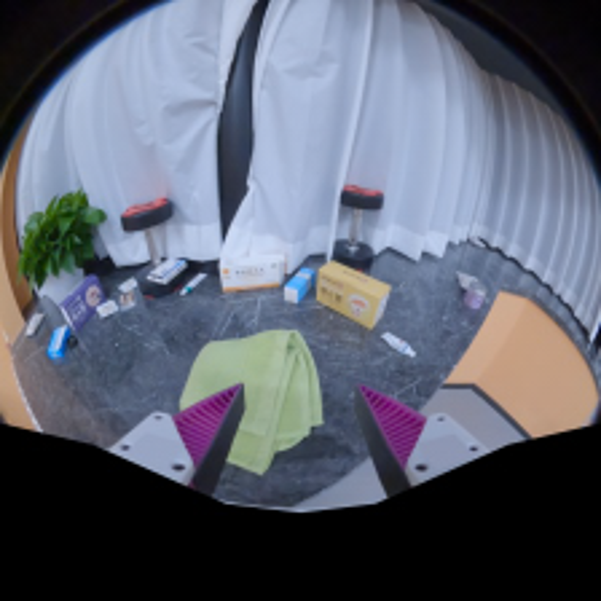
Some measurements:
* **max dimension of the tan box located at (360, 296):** 17.0 centimetres.
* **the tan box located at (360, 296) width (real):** 11.1 centimetres.
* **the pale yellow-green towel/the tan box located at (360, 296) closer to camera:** The pale yellow-green towel.
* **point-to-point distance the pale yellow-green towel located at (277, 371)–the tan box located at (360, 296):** 27.2 centimetres.
